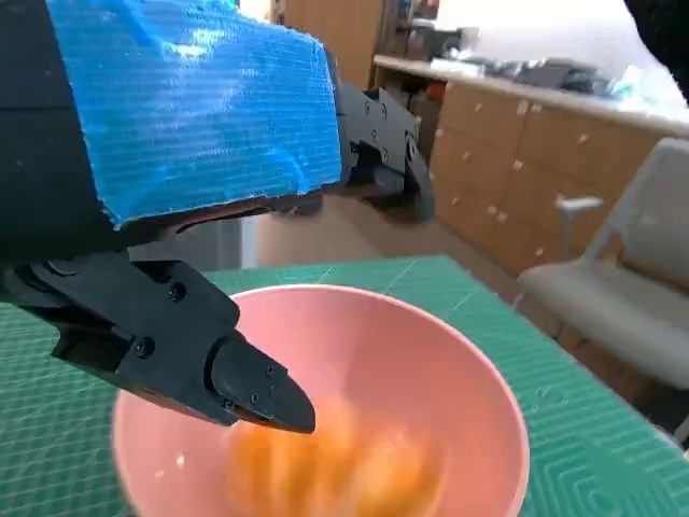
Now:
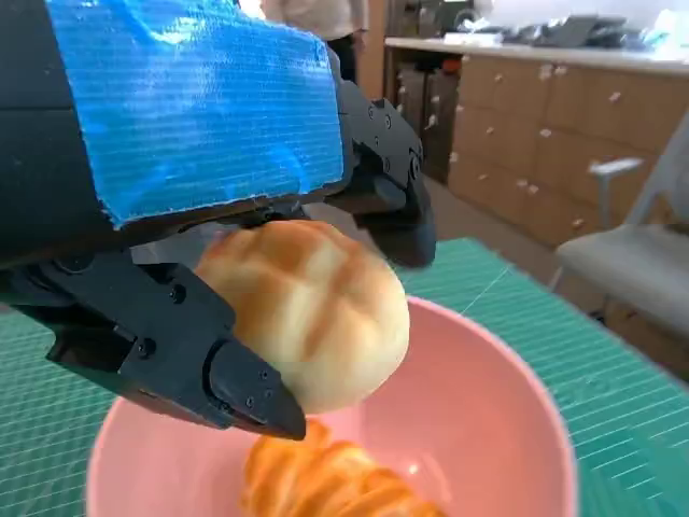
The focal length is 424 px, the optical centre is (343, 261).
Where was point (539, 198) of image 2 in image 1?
[507, 226]
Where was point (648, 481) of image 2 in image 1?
[589, 480]
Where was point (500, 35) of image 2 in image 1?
[483, 67]
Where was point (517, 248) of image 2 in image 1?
[482, 271]
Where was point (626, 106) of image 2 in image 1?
[592, 148]
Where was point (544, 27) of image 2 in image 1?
[524, 66]
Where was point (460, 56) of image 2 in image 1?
[444, 83]
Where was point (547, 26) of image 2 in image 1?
[527, 65]
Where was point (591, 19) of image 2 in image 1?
[566, 65]
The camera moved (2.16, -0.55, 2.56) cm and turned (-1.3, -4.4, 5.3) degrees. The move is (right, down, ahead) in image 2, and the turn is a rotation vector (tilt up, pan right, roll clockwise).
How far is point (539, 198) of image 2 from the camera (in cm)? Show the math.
Match in image 1: (507, 226)
Lens distortion: small
Without the rotation = (507, 226) rotated by (1.3, 4.4, -5.3) degrees = (542, 198)
Parallax in x = 542 − 539 = 3 px, too small to triangulate
Depth by eye ≈ 204.6 cm
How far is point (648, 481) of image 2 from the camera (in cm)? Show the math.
Match in image 1: (589, 480)
Lens distortion: small
Without the rotation = (589, 480) rotated by (1.3, 4.4, -5.3) degrees = (652, 453)
Parallax in y = 453 − 481 = -28 px
Pixels from centre = 453 − 261 = 192 px
Depth = (focal length × move down − pixels from centre × move ahead) / parallax = (424 × (-0.55) − 192 × 2.56) / (-28) = (-233.2 − 491.52) / (-28) = -724.72 / (-28) = 25.9 cm
